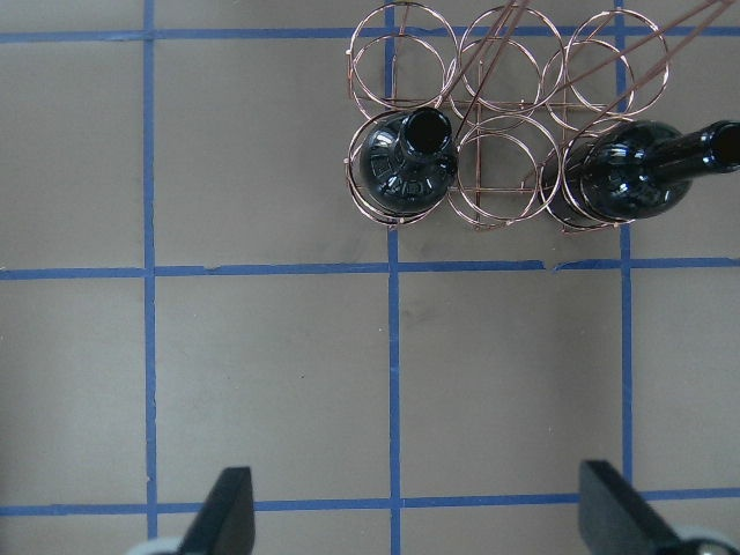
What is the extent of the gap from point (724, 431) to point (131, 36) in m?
0.725

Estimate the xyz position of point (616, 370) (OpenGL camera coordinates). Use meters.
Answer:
(0.245, -0.099, -0.545)

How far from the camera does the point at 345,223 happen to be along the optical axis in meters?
0.539

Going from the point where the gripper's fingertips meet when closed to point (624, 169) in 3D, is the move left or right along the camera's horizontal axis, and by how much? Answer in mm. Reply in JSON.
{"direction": "right", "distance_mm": 165}

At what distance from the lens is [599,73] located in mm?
545

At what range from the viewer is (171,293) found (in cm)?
53.5

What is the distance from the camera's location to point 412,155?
294 mm

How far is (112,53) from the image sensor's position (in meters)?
0.532

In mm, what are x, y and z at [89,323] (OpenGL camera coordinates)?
(-287, -49, -533)

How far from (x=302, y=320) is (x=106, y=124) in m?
0.277

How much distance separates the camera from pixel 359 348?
0.540 metres

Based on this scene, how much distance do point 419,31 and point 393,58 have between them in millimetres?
38

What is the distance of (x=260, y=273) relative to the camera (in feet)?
1.761

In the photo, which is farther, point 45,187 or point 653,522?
point 45,187

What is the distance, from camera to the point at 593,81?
1.786 ft

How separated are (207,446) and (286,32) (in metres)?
0.423

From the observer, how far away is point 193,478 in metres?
0.536

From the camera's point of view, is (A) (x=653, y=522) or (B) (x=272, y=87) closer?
(A) (x=653, y=522)

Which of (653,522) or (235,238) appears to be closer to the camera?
(653,522)

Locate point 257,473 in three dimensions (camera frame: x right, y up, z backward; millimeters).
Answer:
(-121, -201, -538)

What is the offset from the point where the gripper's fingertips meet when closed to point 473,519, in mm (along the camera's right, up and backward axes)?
(87, -190, -383)

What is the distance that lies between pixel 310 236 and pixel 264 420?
0.626ft

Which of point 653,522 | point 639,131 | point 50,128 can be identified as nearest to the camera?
point 653,522

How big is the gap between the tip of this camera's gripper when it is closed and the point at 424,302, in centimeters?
38.4

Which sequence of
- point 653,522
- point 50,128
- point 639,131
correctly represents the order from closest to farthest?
1. point 653,522
2. point 639,131
3. point 50,128

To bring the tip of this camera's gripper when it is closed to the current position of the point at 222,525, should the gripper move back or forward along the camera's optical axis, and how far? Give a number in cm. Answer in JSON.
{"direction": "back", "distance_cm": 4.4}

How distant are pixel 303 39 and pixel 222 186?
16.9cm
